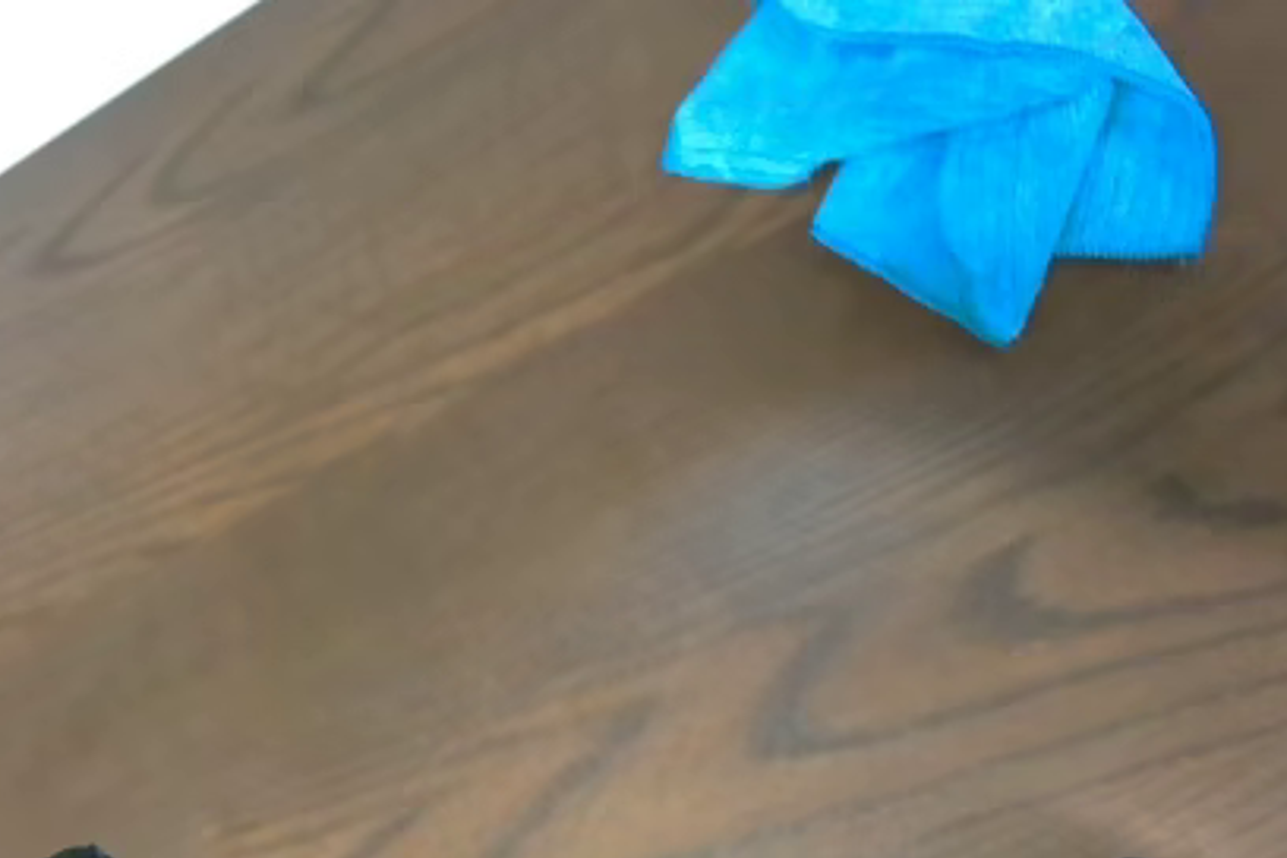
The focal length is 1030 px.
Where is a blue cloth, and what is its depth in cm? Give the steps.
Location: (1007, 115)
Edges: (673, 171), (1216, 171)
Span in pixels = 1216 - 673 = 543 px
Real span: about 22.6 cm
Depth = focal length * real span / span in pixels = 1030 * 22.6 / 543 = 42.9 cm
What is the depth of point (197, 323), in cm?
57.8
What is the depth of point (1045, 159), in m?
0.40
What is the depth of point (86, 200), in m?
0.65
